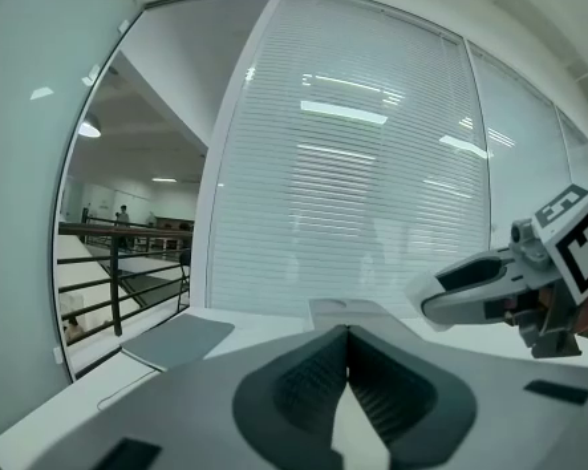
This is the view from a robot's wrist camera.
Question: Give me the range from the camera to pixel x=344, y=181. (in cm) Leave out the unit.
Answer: 62.1

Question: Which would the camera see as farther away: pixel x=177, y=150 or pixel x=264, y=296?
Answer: pixel x=177, y=150

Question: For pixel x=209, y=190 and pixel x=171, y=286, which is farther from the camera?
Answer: pixel x=171, y=286

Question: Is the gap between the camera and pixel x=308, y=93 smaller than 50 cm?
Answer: no

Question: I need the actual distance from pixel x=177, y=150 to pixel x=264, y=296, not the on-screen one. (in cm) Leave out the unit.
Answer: 429.9

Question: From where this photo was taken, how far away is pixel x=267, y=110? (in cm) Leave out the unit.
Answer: 63.8

